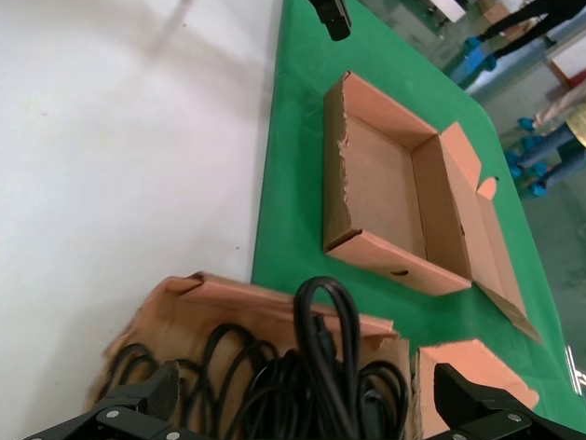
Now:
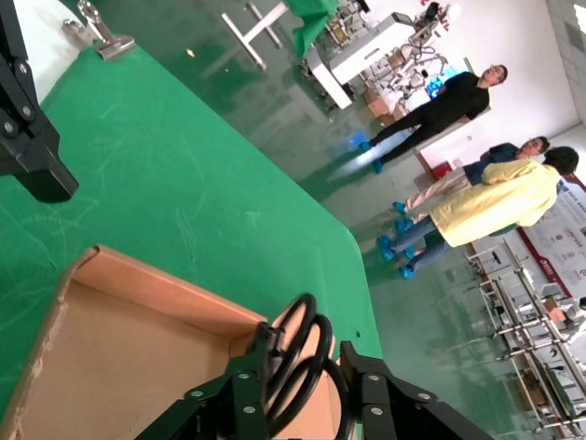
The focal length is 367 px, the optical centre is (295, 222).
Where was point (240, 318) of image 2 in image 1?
[422, 129]
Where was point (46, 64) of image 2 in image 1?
out of view
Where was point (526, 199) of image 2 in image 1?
out of view
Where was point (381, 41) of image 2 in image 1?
out of view
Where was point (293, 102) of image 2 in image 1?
[400, 25]
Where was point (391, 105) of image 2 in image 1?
[513, 7]
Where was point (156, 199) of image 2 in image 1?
[352, 65]
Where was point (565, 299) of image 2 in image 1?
out of view
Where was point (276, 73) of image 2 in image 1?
out of view
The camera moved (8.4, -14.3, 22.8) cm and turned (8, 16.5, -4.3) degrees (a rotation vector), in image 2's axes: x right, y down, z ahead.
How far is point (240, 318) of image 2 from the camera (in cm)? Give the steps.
Same point in image 1: (422, 129)
Lens distortion: small
Without the rotation = (422, 129) rotated by (-8, -16.5, 4.3) degrees = (314, 191)
Disparity in y = 191 − 318 = -127 px
Pixels from centre = 191 − 222 = -31 px
Depth = (focal length × move down − pixels from centre × move ahead) ÷ disparity = (367 × (-14.3) − (-31) × 22.8) ÷ (-127) = (-5248.1 − (-706.8)) ÷ (-127) = -4541.3 ÷ (-127) = 35.8 cm
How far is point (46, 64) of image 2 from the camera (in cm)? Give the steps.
Same point in image 1: out of view, so can't triangulate
Depth ≈ 36.7 cm
